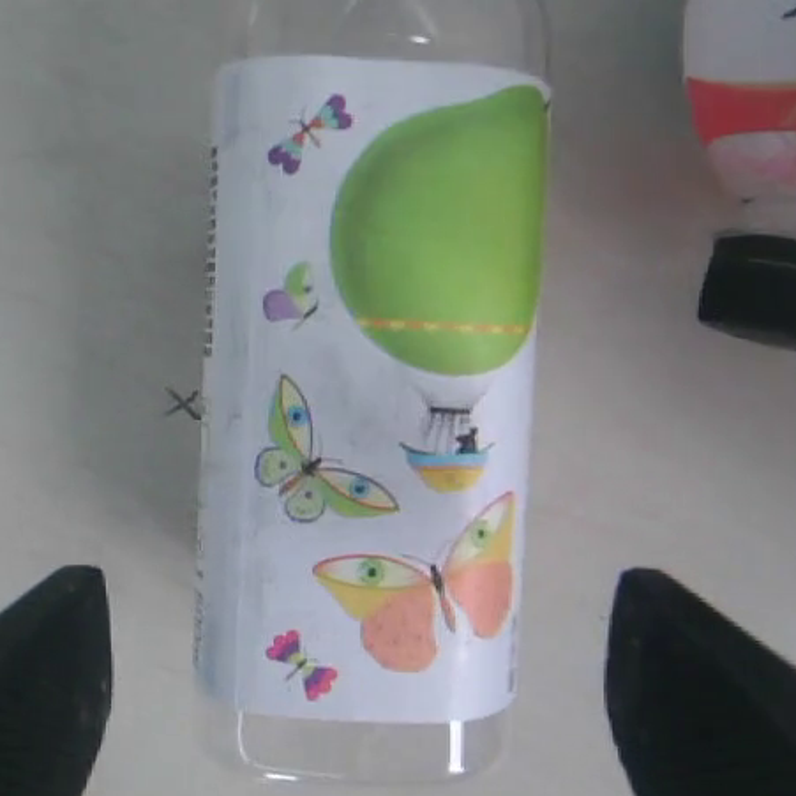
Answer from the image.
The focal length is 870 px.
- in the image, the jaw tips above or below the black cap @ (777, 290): Below.
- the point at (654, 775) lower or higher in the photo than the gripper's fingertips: Lower.
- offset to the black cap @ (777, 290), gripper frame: 7.6cm to the right, then 3.4cm up, then 5.6cm forward.
